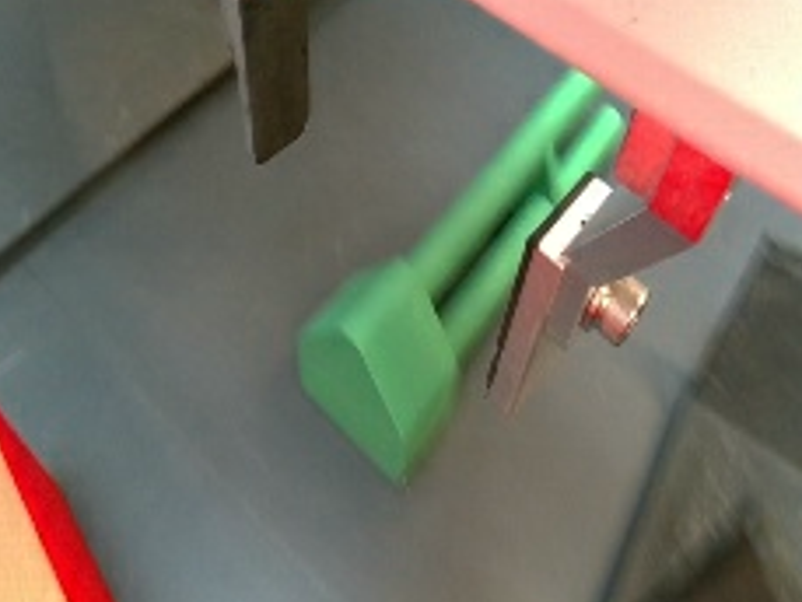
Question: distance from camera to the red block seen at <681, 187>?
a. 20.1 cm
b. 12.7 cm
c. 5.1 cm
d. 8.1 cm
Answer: d

